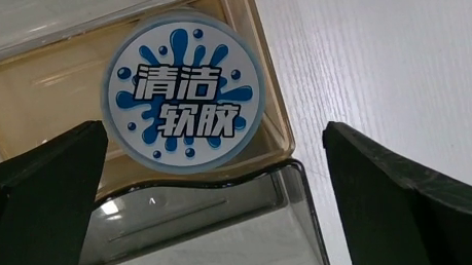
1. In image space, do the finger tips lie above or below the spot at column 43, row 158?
above
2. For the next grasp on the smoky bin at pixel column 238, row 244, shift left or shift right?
right
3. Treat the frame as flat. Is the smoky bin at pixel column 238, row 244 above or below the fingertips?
below
